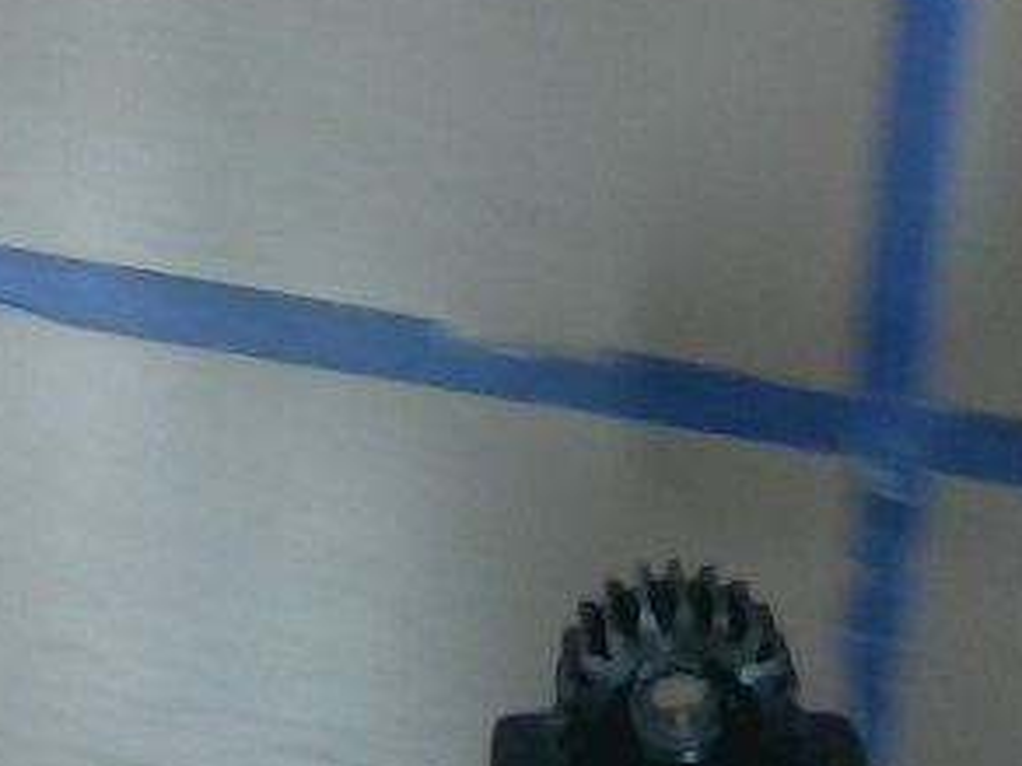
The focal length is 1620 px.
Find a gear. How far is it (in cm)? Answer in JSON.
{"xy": [680, 680], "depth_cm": 15.0}
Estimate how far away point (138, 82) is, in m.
0.24
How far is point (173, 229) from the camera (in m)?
0.24
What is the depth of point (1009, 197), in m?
0.23
